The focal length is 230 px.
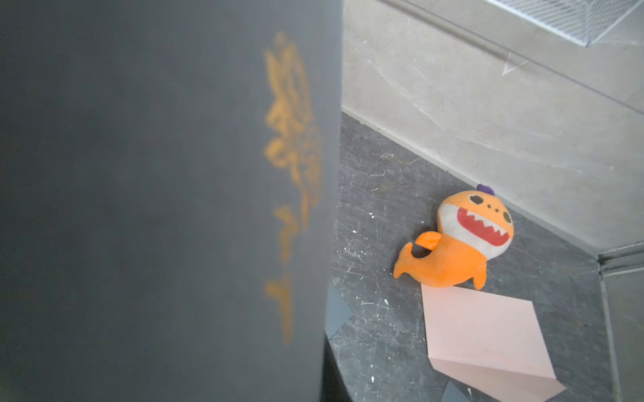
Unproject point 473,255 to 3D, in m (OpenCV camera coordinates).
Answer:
(0.263, 0.082, 0.363)

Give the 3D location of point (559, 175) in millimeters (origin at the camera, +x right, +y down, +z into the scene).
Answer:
(505, -50, 456)

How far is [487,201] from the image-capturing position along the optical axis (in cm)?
39.5

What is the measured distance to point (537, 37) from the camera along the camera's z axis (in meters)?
0.34

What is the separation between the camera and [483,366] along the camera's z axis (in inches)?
13.97

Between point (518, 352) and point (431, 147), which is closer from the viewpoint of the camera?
point (518, 352)

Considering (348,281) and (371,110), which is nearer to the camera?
(348,281)

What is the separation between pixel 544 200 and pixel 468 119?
0.829 ft

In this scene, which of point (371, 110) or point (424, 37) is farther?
point (371, 110)

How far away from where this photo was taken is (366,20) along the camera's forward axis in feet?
1.45

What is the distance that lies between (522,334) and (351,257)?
31.9 cm

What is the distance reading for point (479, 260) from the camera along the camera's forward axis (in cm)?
36.2

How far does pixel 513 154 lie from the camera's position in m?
0.47

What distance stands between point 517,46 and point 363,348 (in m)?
0.50

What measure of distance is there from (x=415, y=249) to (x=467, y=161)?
0.864 feet

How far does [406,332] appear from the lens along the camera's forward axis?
0.36 metres

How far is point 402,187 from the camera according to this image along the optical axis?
1.607 feet
